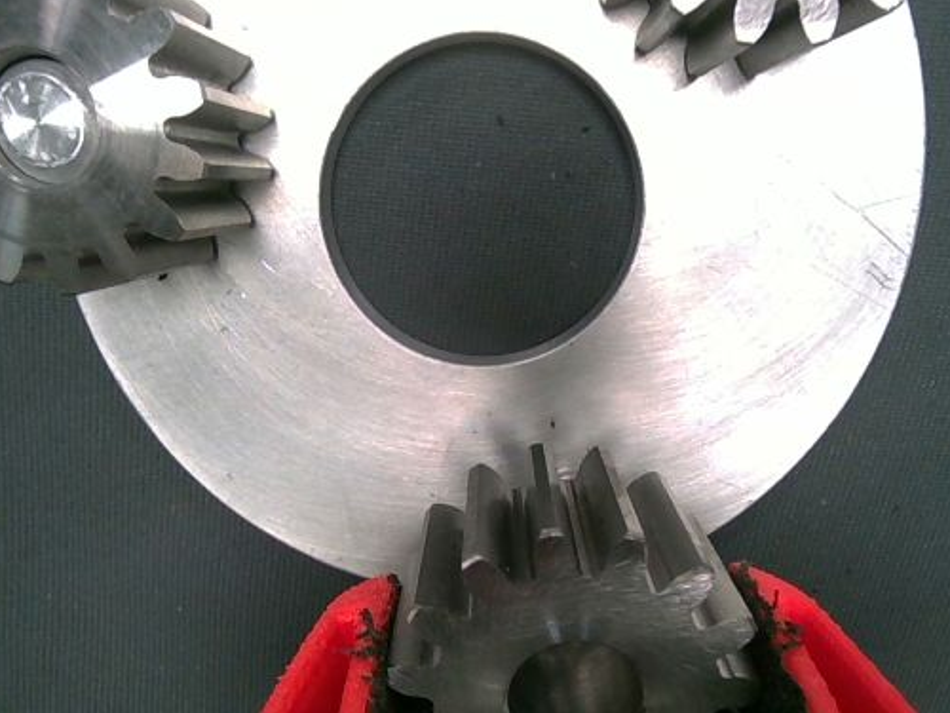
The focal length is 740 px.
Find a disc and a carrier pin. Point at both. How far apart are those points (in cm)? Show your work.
Disc: pixel (741, 392), depth ≈ 12.4 cm
Carrier pin: pixel (38, 118), depth ≈ 8.8 cm
Offset across the image ≈ 10.2 cm
Depth offset = 12.4 - 8.8 = 3.6 cm
Straight-line distance = √(offset across the image² + depth offset²) = √(10.2² + 3.6²) = 10.8 cm
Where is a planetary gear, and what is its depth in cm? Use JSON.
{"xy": [561, 677], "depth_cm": 8.4}
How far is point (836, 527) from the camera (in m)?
0.137
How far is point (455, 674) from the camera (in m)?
0.079
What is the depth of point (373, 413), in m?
0.126
